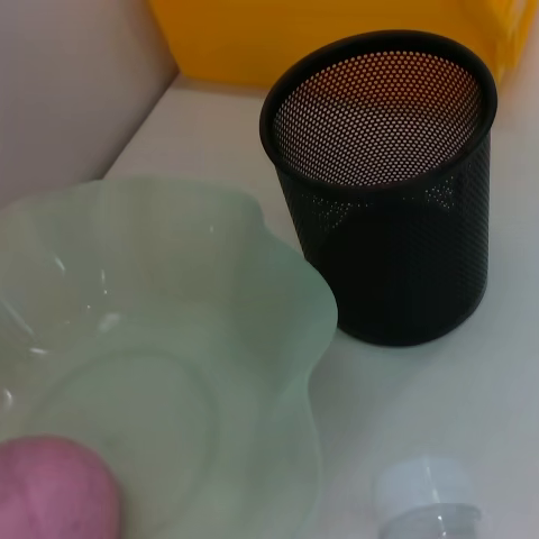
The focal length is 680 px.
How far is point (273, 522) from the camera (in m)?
0.266
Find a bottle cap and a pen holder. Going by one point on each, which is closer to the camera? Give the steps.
Bottle cap: at (431, 495), depth: about 25.8 cm
Pen holder: at (384, 191), depth: about 21.9 cm
Depths: 21.9 < 25.8
Closer to the camera: pen holder
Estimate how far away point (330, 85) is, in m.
0.273
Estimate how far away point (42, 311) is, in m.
0.332
